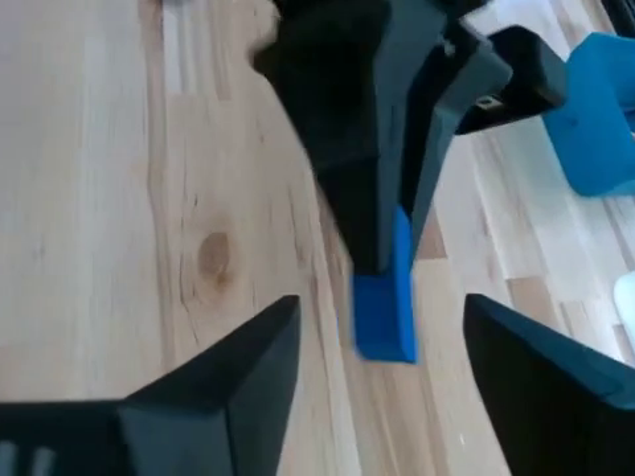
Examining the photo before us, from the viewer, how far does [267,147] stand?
0.278 metres

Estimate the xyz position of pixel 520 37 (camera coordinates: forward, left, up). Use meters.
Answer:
(0.138, -0.068, 0.067)

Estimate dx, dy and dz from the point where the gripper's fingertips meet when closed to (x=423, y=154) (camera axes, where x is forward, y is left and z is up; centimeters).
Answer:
(3.5, -1.8, 4.7)

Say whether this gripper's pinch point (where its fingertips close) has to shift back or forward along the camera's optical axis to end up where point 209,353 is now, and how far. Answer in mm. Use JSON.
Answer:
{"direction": "back", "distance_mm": 35}

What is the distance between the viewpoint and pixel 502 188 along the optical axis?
0.328 metres

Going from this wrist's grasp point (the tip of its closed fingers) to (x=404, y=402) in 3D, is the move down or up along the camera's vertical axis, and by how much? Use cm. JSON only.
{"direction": "down", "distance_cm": 7.5}

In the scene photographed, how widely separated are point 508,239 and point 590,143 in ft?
0.362

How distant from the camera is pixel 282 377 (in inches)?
3.35

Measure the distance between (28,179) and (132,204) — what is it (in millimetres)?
50

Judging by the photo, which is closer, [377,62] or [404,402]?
[377,62]

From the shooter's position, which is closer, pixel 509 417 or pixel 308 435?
pixel 509 417

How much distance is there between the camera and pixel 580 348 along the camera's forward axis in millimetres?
72

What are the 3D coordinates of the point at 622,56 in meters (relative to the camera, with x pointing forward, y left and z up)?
(0.361, -0.272, 0.163)

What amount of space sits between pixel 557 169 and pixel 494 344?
330 millimetres

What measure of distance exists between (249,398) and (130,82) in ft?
0.830

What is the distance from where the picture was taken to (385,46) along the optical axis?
116 millimetres

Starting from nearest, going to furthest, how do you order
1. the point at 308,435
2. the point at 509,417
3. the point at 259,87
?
1. the point at 509,417
2. the point at 308,435
3. the point at 259,87

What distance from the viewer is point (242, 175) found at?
0.868 feet

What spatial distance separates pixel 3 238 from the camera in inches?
8.43

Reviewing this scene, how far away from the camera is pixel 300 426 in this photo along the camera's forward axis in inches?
8.69

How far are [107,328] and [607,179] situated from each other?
365 mm

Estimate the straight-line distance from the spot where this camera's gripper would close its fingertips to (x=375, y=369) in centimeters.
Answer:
14.8

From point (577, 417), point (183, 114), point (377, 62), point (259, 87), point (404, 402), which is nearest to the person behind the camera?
point (577, 417)

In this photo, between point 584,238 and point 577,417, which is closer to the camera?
point 577,417

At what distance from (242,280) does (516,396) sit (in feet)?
0.594

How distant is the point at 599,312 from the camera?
12.27 inches

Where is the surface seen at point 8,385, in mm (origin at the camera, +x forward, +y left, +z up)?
(193, 134, -64)
